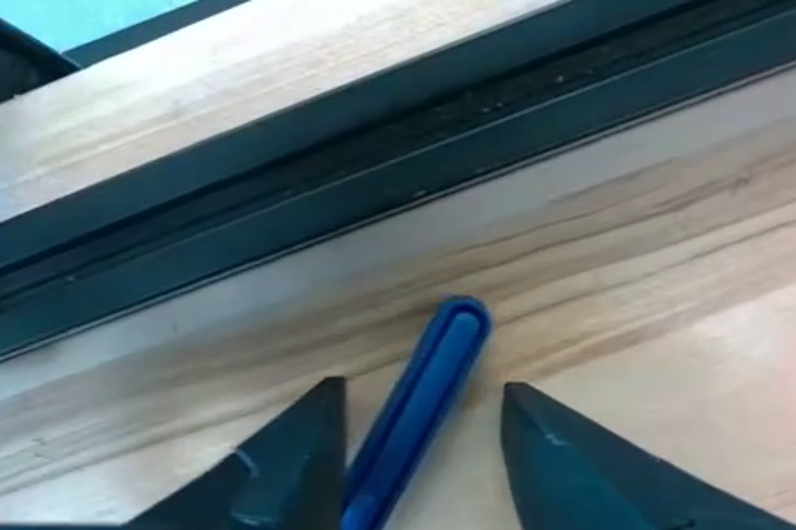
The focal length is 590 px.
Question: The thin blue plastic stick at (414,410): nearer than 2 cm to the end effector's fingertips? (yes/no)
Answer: yes

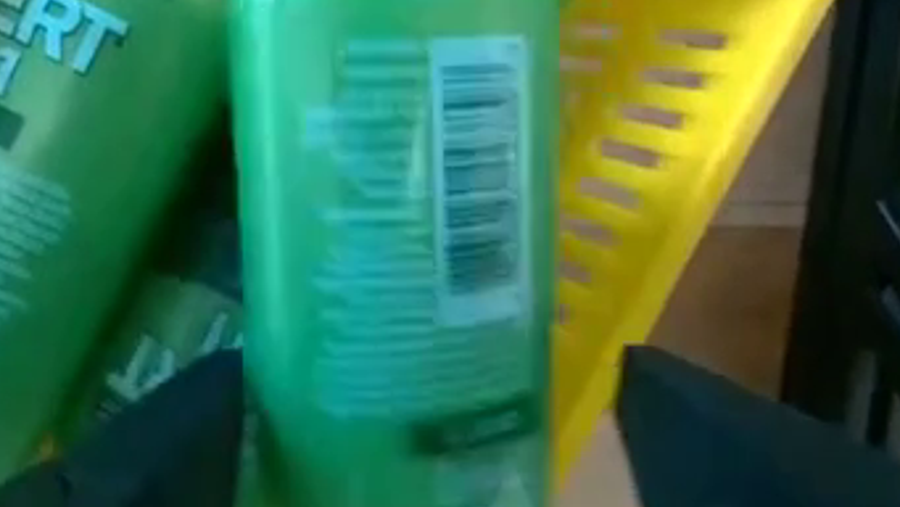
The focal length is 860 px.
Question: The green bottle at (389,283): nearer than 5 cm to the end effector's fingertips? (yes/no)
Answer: yes

